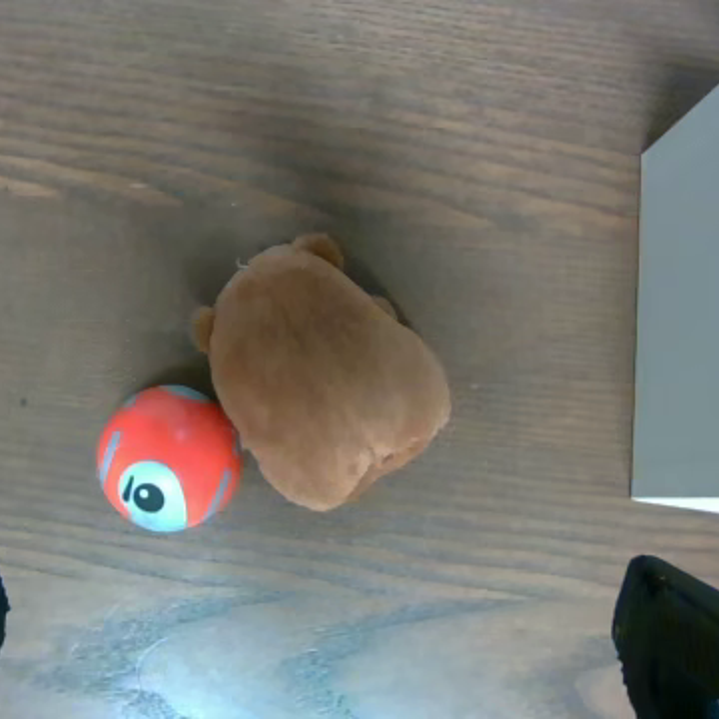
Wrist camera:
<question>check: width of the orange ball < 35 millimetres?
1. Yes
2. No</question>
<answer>2. No</answer>
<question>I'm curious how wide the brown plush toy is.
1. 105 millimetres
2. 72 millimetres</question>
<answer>2. 72 millimetres</answer>
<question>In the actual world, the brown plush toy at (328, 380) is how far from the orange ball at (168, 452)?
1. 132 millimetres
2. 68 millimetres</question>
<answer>2. 68 millimetres</answer>
